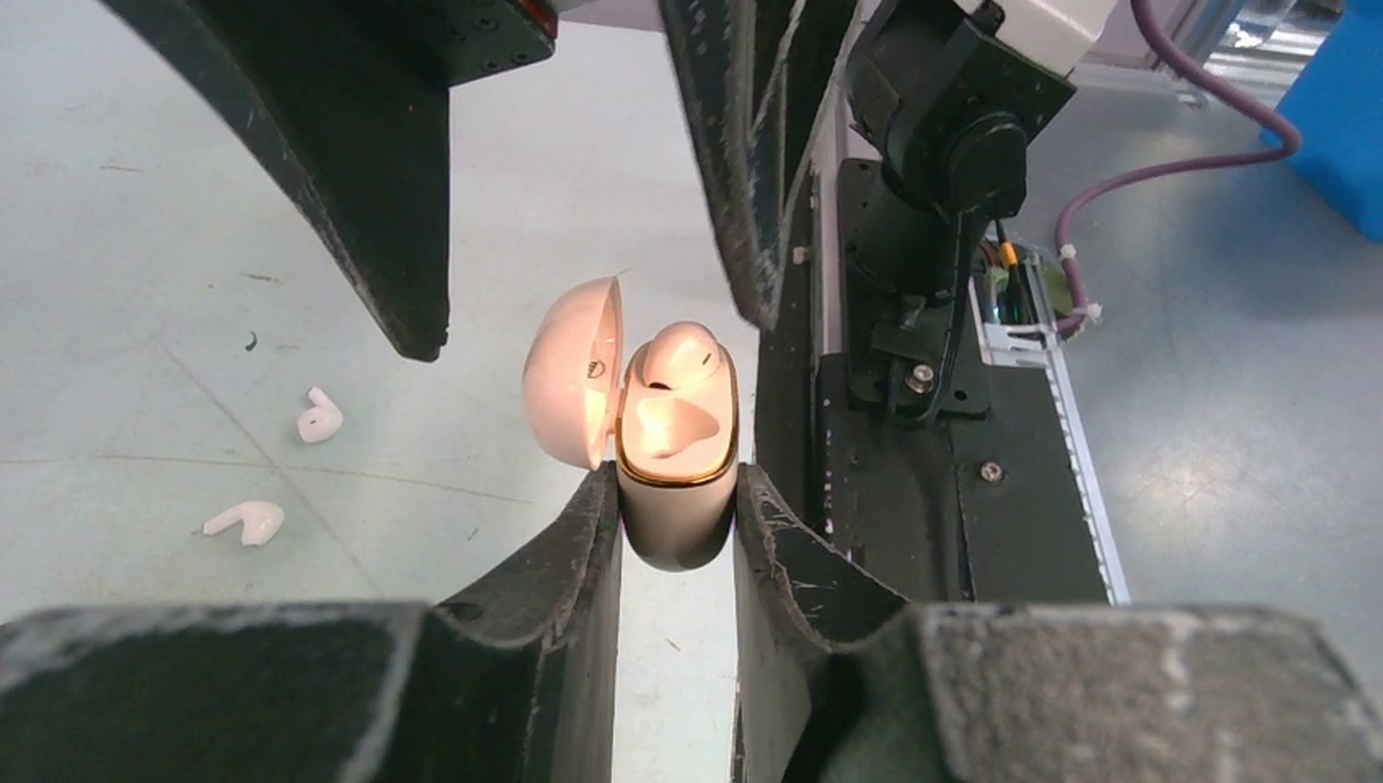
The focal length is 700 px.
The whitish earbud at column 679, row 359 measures 1.5 cm across.
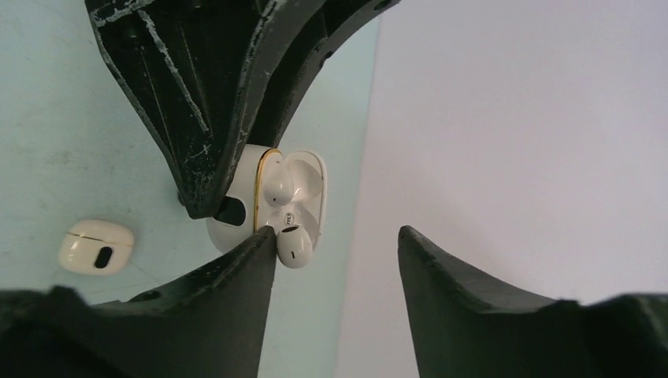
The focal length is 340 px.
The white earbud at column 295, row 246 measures 1.5 cm across.
